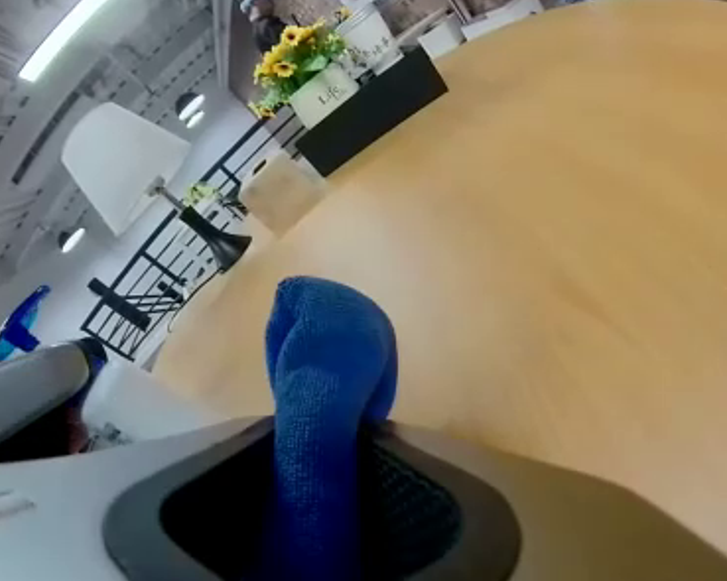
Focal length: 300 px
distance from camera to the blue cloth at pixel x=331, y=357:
10 cm
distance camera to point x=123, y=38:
182 cm
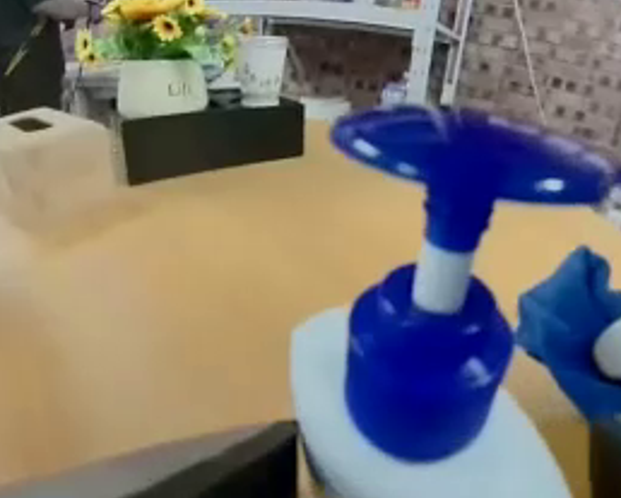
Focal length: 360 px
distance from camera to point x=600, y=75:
104 cm
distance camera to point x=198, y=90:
52 cm
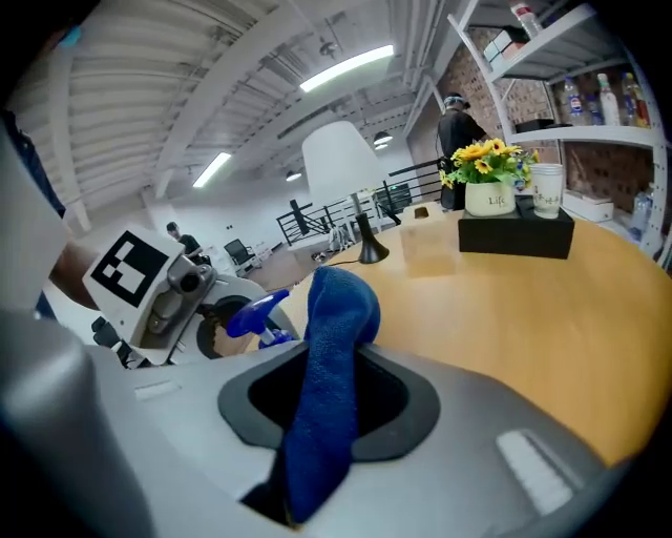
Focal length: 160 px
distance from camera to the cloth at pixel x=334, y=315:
9 cm
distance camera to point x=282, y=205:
490 cm
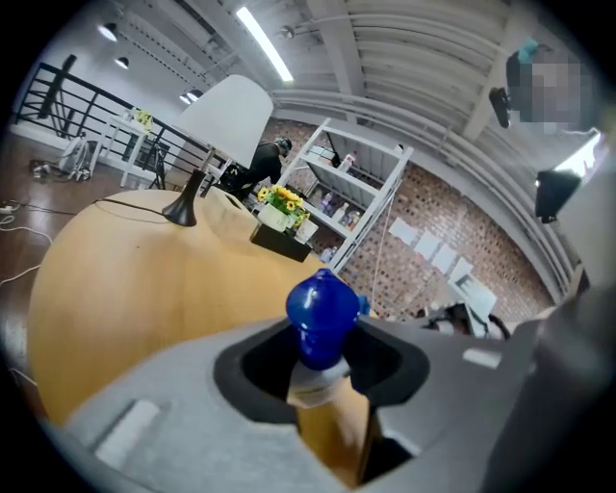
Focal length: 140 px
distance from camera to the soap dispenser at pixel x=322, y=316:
7 cm
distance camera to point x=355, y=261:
165 cm
